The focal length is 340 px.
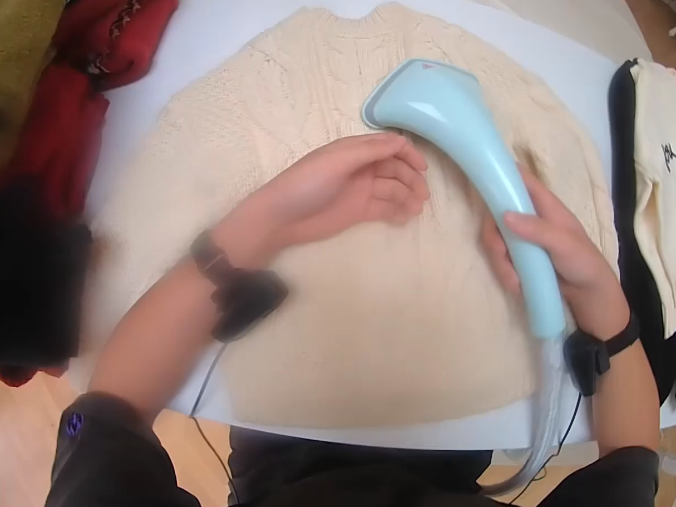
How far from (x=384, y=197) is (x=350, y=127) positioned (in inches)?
3.38

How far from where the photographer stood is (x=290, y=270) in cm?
32.1

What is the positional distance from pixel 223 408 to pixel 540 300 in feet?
1.069

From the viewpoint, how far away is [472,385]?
31.4 cm

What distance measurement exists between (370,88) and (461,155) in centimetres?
13.7

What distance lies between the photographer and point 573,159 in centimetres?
33.2

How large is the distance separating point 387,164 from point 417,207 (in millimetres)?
55

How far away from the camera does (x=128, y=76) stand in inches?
13.46

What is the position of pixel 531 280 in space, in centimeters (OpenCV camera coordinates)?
(17.0, 2.0, 26.7)

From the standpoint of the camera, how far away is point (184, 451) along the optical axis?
94.2 centimetres

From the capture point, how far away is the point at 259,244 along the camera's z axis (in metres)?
0.278

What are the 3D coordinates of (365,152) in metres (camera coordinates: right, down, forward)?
(0.023, -0.081, 0.268)

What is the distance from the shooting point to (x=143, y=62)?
338mm

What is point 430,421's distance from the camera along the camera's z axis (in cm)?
31.3

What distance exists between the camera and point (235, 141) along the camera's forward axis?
327mm

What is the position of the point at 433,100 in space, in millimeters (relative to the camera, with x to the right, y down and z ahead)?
(90, -145, 292)
